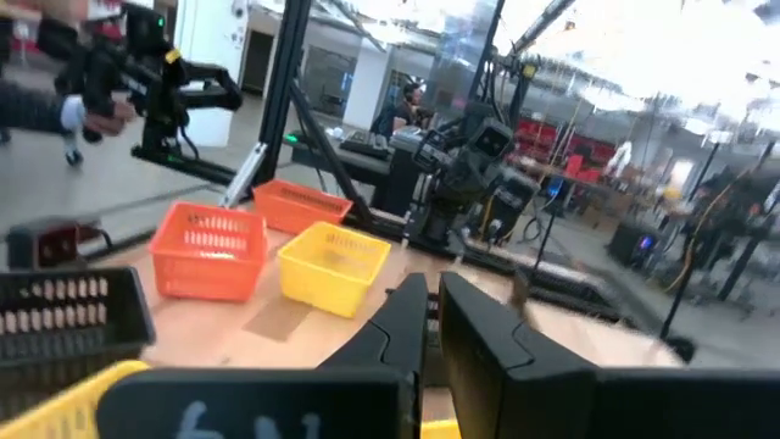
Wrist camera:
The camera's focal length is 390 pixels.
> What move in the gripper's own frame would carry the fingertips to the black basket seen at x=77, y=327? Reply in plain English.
28.5 cm to the left, 14.7 cm down and 18.1 cm forward, relative to the hand.
